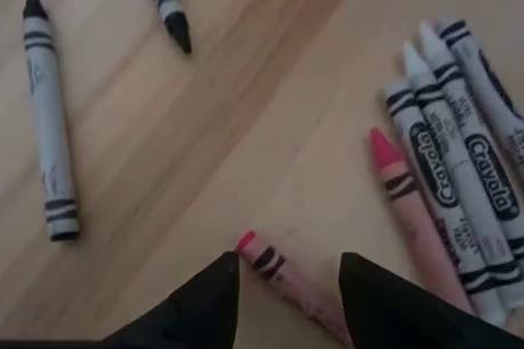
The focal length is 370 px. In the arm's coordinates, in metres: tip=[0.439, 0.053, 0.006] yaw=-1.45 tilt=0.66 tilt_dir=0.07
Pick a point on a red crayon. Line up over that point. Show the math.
Red crayon: pixel (285, 278)
Where the gripper would land: (292, 271)
Gap right in the image ~ -0.002 m
Gap up in the image ~ -0.002 m
Image right, in the arm's axes = (cos(yaw), sin(yaw)) = (cos(-1.45), sin(-1.45)) = (0.121, -0.993)
Image up, in the arm's axes = (-sin(yaw), cos(yaw)) = (0.993, 0.121)
Move = gap right * image right + gap up * image up = -0.002 * (0.121, -0.993) + (-0.002) * (0.993, 0.121) = (-0.002, 0.002) m
Target = tip + move = (0.439, 0.053) + (-0.002, 0.002) = (0.437, 0.055) m
Distance to move = sqrt((-0.002)**2 + 0.002**2) = 0.003 m
Already lined up (within 0.02 m)? 0.003 < 0.02, so yes
